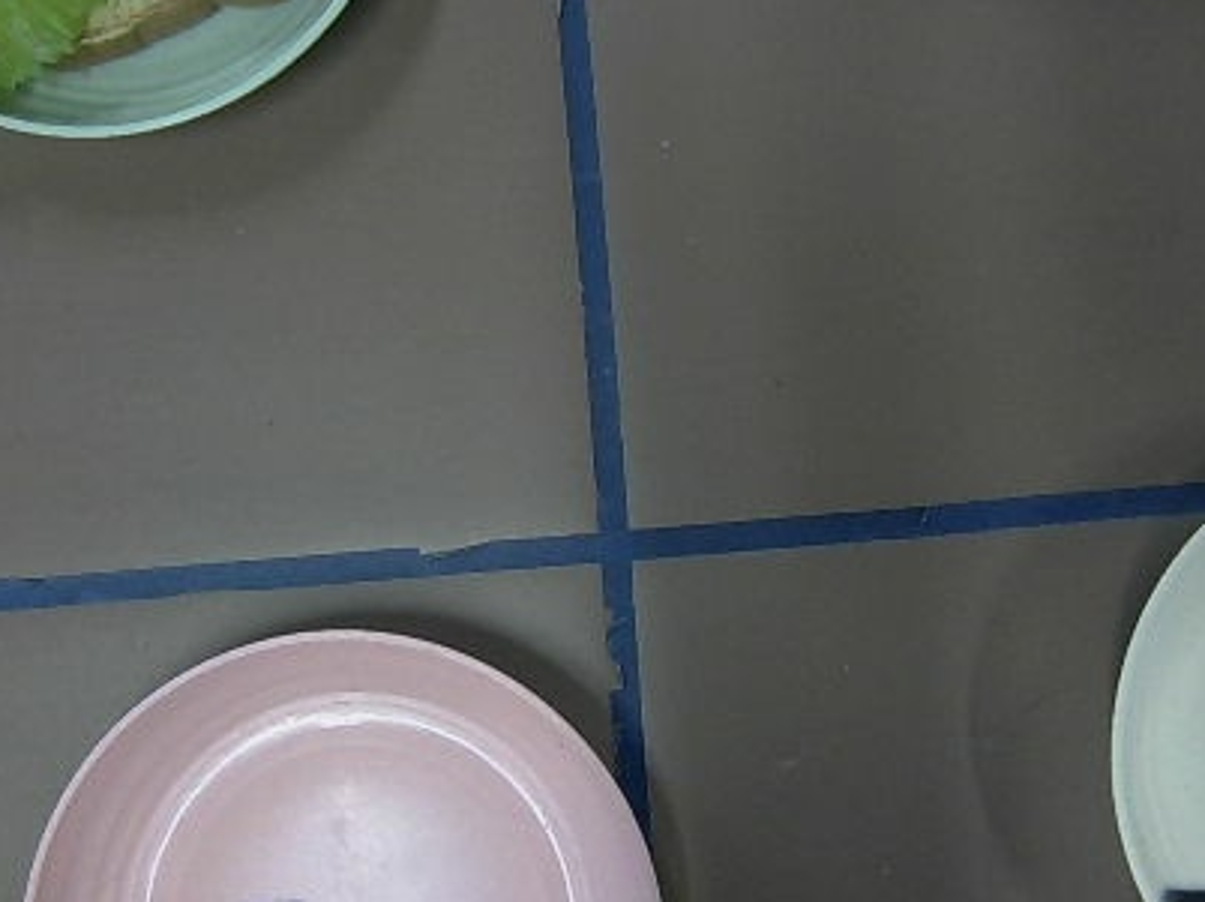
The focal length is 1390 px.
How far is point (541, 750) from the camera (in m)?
0.45
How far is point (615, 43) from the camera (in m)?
0.47
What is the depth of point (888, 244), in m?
0.46
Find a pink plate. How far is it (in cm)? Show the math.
Pixel: (364, 777)
Edges: (28, 888), (654, 888)
Span in the image = 654 - 28 = 626 px
True span ≈ 19.8 cm
Depth = focal length × true span / span in the image = 1390 × 19.8 / 626 = 44.0 cm
